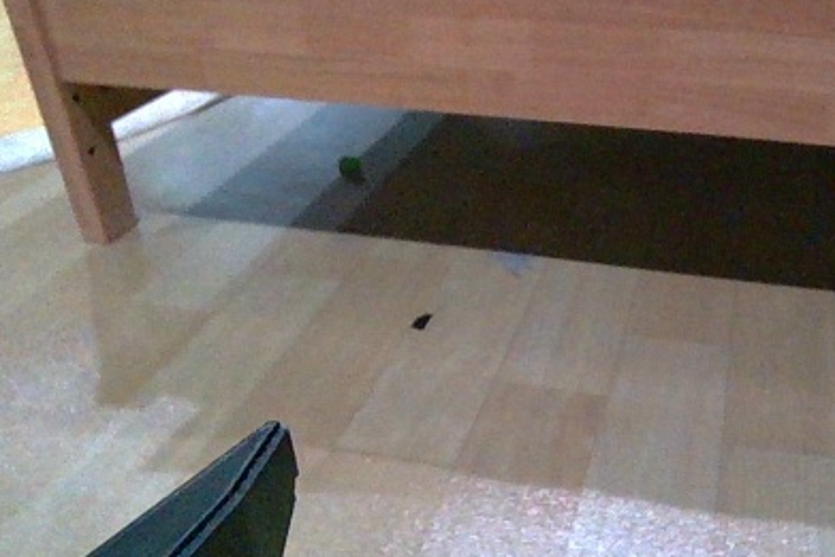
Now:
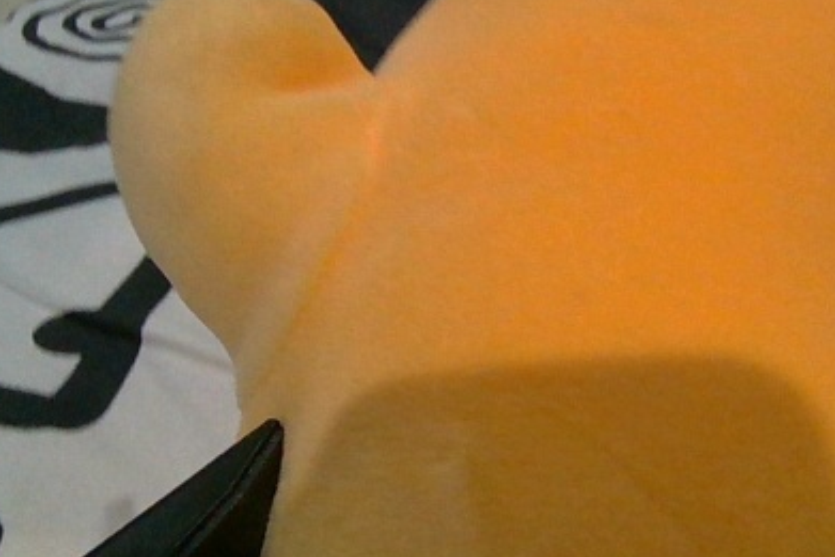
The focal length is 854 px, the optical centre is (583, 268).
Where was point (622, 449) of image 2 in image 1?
out of view
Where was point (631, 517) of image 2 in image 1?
out of view
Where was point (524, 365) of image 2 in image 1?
out of view
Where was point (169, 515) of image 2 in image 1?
on the gripper
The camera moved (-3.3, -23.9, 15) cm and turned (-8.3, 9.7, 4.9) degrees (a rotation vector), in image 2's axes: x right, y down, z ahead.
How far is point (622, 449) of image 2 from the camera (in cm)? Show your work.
In image 1: out of view, so can't triangulate
Depth by eye ≈ 7.5 cm
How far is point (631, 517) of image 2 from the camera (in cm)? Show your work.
In image 1: out of view, so can't triangulate
Depth by eye ≈ 7.2 cm
